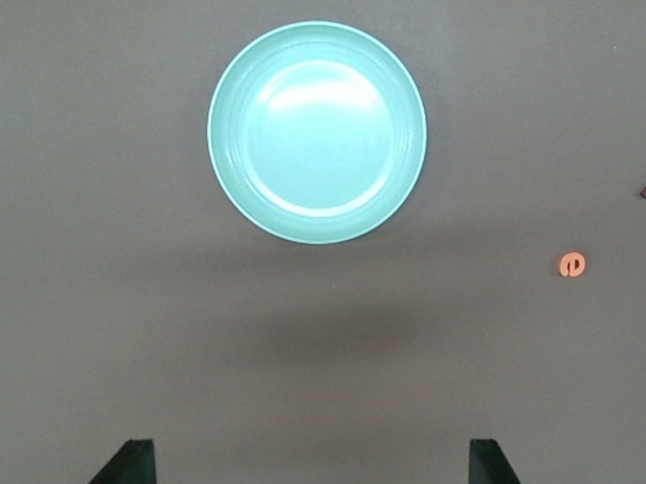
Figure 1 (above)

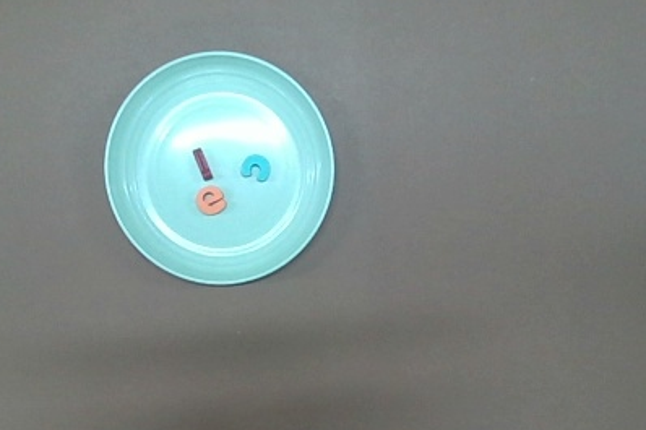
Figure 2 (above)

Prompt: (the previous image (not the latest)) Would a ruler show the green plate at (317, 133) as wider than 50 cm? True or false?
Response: false

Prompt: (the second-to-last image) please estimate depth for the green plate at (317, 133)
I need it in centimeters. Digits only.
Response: 49.9

